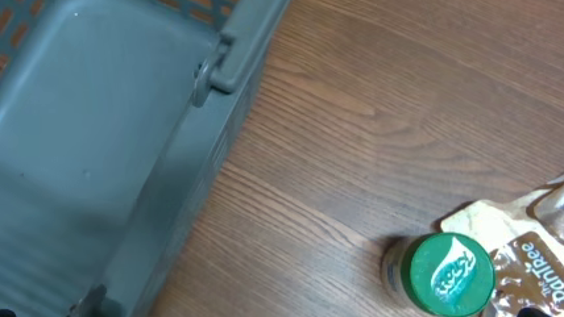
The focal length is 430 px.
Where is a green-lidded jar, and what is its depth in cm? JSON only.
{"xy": [439, 275], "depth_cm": 32.5}
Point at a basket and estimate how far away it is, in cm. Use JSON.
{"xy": [46, 66], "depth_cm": 44.3}
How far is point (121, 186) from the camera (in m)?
0.419
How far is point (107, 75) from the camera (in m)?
0.441
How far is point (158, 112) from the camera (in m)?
0.432
